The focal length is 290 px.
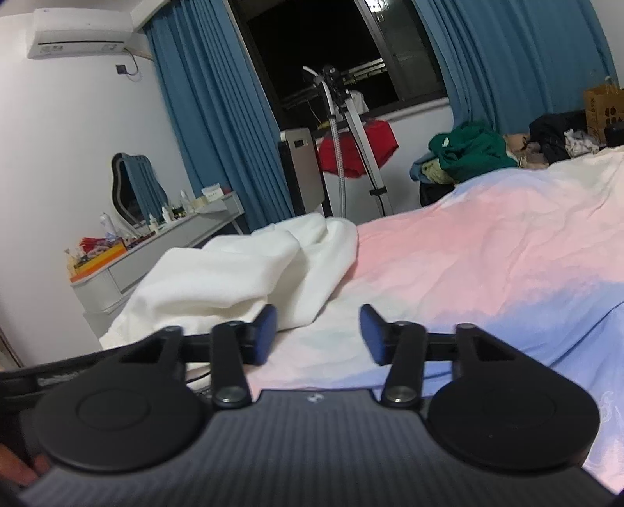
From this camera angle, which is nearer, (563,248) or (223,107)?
(563,248)

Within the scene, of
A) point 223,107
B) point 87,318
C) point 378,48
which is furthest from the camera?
point 223,107

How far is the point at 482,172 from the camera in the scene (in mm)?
1099

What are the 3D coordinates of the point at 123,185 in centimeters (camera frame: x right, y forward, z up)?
(-123.3, 152.2, 37.2)

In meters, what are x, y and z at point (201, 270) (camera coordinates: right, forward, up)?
(-0.160, 0.376, -0.036)

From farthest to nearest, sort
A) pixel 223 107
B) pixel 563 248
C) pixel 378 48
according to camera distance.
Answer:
pixel 223 107
pixel 378 48
pixel 563 248

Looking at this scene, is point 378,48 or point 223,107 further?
point 223,107

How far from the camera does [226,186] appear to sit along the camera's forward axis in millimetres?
2053

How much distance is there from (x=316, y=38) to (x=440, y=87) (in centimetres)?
91.5

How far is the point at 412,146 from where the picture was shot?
1631 mm

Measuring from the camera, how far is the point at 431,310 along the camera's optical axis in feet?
1.097

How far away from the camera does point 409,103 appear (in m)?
1.566

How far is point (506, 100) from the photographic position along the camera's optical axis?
1.266m

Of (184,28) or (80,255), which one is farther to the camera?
(184,28)

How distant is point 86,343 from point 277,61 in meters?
2.224

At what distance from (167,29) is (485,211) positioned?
2.602 m

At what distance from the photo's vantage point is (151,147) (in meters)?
1.796

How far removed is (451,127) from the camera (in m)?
1.520

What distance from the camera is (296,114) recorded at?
203.1cm

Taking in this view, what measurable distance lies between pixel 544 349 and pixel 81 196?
1.959m

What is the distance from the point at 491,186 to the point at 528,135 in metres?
1.145

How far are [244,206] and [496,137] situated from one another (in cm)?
169.6

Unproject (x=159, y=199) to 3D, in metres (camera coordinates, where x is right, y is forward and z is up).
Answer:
(-1.088, 1.773, 0.306)
